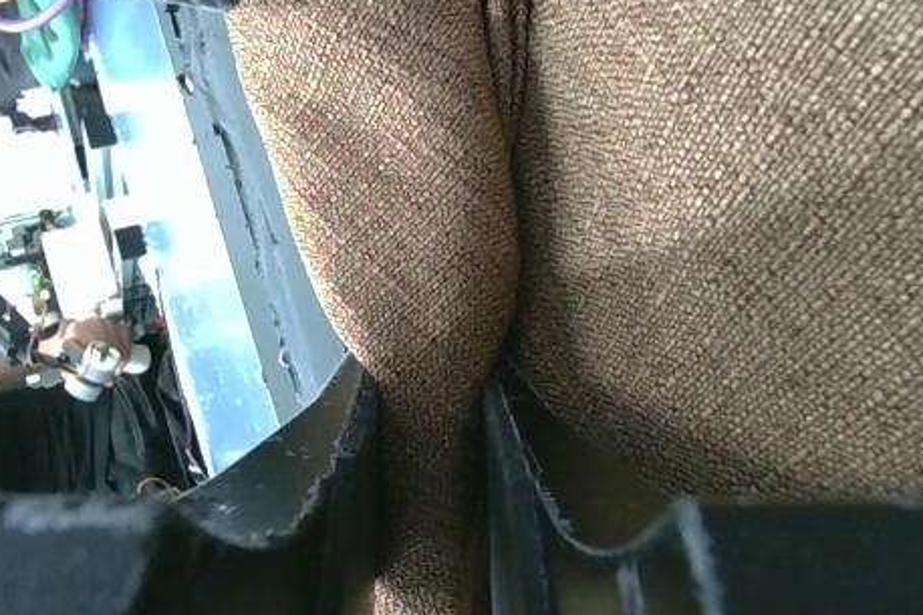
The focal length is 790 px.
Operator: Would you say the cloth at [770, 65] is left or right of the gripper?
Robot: right
